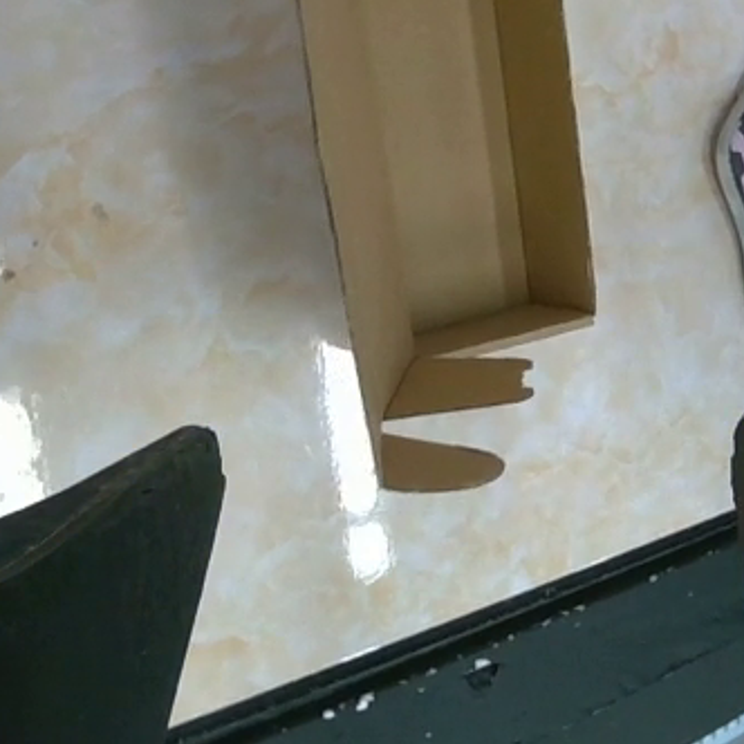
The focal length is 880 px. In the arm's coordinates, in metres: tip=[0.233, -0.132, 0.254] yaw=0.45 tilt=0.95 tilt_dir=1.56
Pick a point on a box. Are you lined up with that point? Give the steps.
Box: pixel (433, 12)
Where the gripper would land if lowered straight down: (163, 356)
Offset right in the picture ~ 0.123 m
Offset up in the picture ~ 0.154 m
Picture right, in the arm's axes = (cos(yaw), sin(yaw)) = (cos(0.45), sin(0.45)) = (0.900, 0.435)
Picture up, in the arm's axes = (-sin(yaw), cos(yaw)) = (-0.435, 0.900)
Move = offset right * picture right + offset up * picture up = 0.123 * (0.900, 0.435) + 0.154 * (-0.435, 0.900) = (0.044, 0.192) m
Target = tip + move = (0.233, -0.132) + (0.044, 0.192) = (0.277, 0.060) m
Length of the move = sqrt(0.044**2 + 0.192**2) = 0.197 m
Lined up (within 0.02 m)? 0.197 >= 0.02, so no
